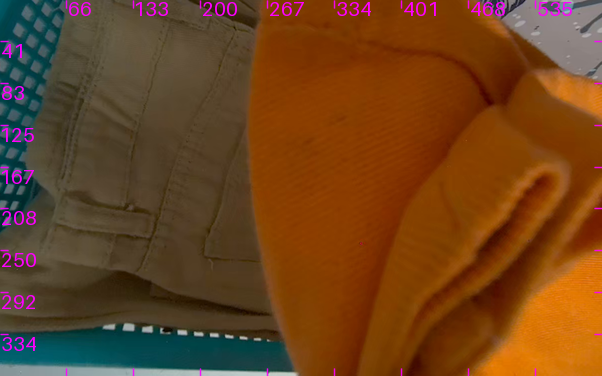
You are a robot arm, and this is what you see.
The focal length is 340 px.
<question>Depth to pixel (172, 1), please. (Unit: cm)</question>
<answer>23.1 centimetres.</answer>
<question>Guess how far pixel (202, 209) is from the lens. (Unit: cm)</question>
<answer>26.0 centimetres.</answer>
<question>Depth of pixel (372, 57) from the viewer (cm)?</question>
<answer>7.7 centimetres.</answer>
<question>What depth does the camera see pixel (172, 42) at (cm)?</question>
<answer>23.9 centimetres.</answer>
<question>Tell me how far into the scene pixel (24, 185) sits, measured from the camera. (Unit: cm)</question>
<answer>26.5 centimetres.</answer>
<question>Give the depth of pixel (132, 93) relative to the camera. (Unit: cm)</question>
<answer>23.8 centimetres.</answer>
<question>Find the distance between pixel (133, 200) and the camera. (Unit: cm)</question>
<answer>23.9 centimetres.</answer>
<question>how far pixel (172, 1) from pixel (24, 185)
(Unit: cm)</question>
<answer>15.4 centimetres.</answer>
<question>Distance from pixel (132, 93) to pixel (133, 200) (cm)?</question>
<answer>6.5 centimetres.</answer>
